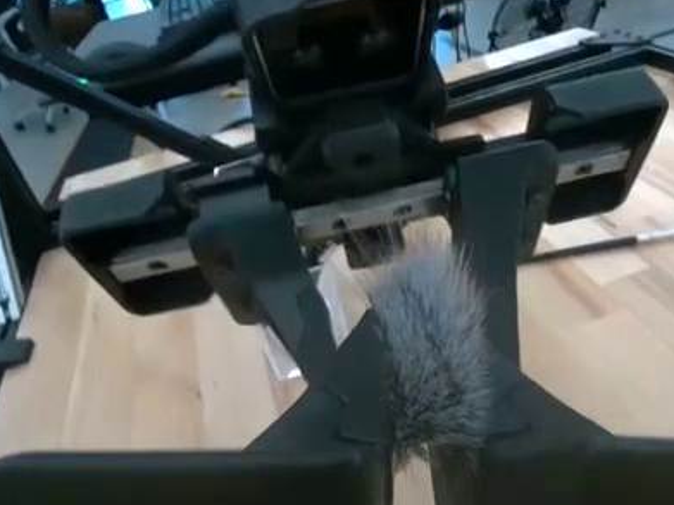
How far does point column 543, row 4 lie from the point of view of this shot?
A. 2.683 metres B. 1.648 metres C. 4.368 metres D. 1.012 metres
A. 2.683 metres
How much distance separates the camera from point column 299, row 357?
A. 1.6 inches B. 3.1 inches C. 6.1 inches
C. 6.1 inches
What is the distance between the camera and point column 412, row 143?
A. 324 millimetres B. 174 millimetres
B. 174 millimetres
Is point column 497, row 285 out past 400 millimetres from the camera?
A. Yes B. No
B. No
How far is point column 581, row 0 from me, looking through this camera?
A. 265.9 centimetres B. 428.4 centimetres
A. 265.9 centimetres
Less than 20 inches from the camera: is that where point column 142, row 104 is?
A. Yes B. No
B. No
